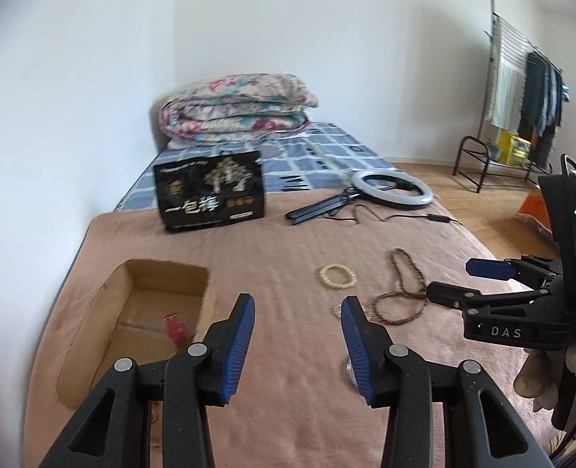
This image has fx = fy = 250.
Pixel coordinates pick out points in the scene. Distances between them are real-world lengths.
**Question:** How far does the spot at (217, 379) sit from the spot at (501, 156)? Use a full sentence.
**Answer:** The vector from the spot at (501, 156) to the spot at (217, 379) has a length of 243.3 centimetres.

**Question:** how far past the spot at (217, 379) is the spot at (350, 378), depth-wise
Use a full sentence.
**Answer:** Depth-wise, the spot at (350, 378) exceeds the spot at (217, 379) by 21.1 centimetres.

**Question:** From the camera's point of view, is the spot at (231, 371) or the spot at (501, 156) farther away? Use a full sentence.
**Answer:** Looking at the spot at (501, 156) and the spot at (231, 371), the one further back is the spot at (501, 156).

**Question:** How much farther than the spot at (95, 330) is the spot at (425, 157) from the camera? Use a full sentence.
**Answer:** The additional distance from the camera to the spot at (425, 157), beyond the spot at (95, 330), is 163.0 centimetres.

